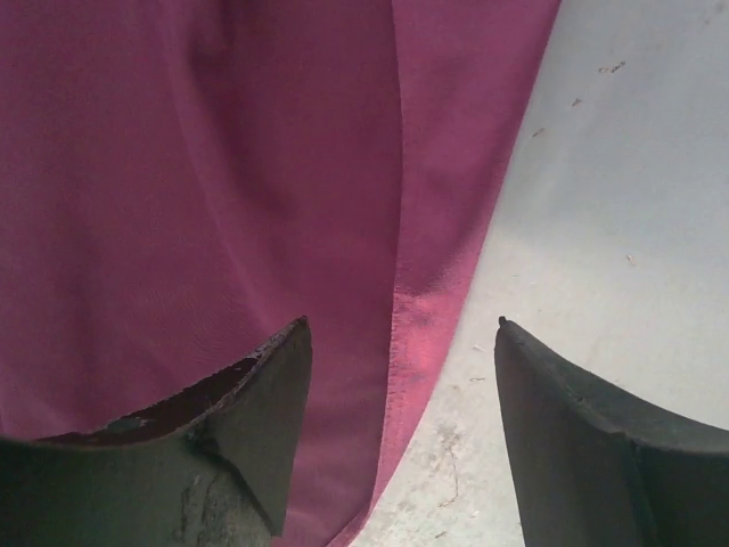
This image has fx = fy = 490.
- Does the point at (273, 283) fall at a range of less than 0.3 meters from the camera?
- Yes.
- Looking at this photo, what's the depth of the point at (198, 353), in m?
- About 0.208 meters.
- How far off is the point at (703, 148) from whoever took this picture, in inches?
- I'd say 6.0 inches.
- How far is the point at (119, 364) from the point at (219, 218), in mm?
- My estimate is 84 millimeters.
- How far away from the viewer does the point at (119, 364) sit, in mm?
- 216 millimeters, roughly.
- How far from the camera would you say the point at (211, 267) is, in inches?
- Roughly 7.7 inches.
